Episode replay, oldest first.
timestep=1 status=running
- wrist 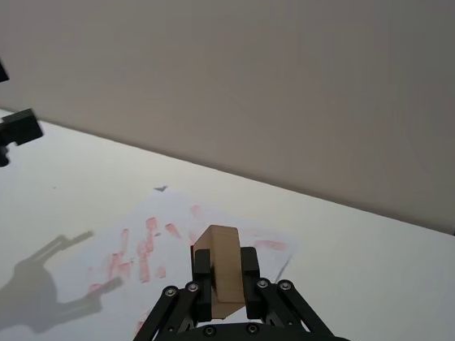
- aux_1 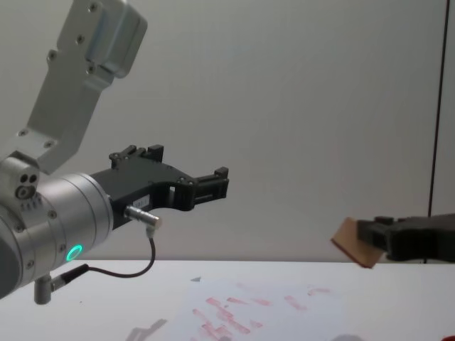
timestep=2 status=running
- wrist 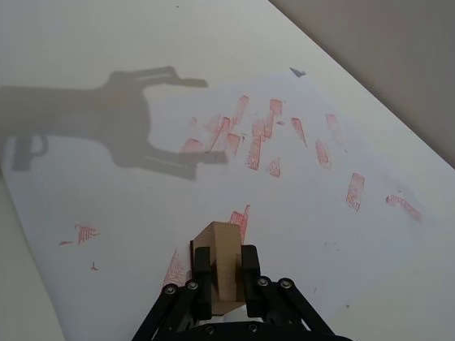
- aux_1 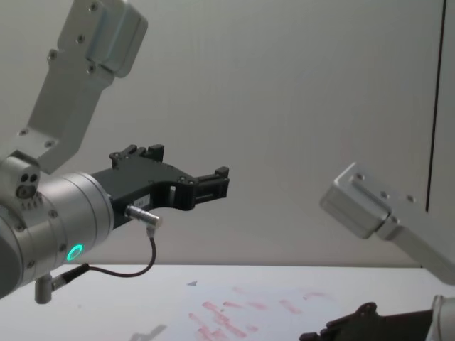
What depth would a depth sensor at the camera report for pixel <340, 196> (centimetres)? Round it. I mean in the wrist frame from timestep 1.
45 cm
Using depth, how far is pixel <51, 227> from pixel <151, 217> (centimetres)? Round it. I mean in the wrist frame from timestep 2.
6 cm
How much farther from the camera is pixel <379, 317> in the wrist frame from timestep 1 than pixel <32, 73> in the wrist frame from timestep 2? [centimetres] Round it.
7 cm
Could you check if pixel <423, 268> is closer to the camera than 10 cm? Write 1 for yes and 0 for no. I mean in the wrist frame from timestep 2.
0
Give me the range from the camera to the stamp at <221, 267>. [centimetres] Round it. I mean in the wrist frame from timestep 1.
16 cm
